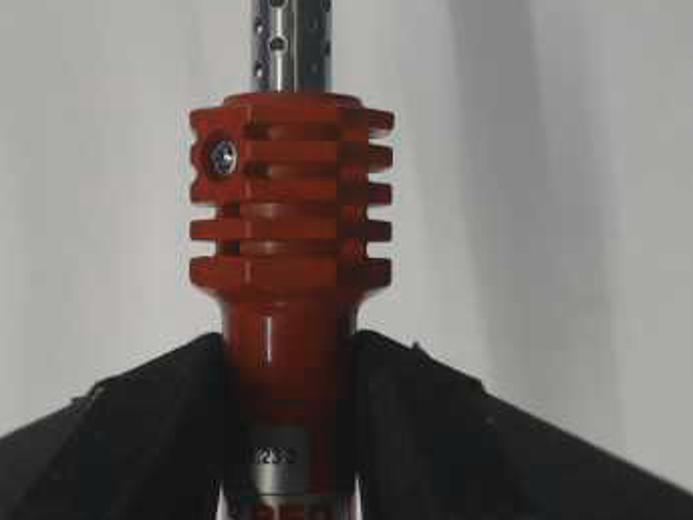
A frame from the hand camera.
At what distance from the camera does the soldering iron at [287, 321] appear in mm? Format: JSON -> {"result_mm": 154}
